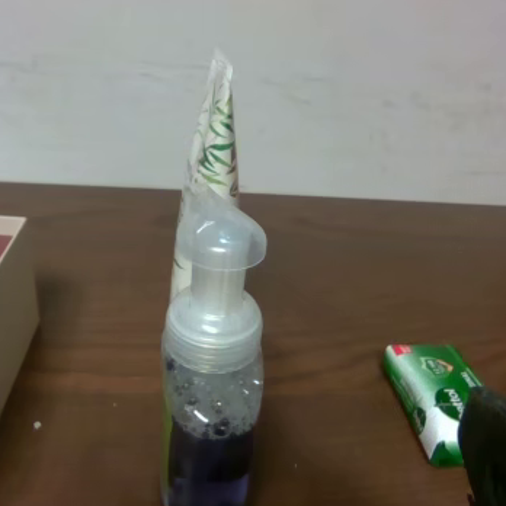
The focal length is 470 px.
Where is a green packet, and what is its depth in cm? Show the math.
Position in the image: (431, 377)
Edges: (406, 414), (478, 379)
Span in pixels = √((478 − 406)² + (414 − 379)²) = 80 px
True span ≈ 5.4 cm
Depth = focal length × true span / span in pixels = 470 × 5.4 / 80 = 31.7 cm
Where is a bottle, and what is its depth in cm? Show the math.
Position in the image: (211, 338)
Edges: (163, 349), (260, 351)
Span in pixels = √((260 − 163)² + (351 − 349)²) = 97 px
True span ≈ 4.1 cm
Depth = focal length × true span / span in pixels = 470 × 4.1 / 97 = 19.9 cm
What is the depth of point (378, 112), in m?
0.578
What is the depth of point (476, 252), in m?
0.539
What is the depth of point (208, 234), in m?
0.172
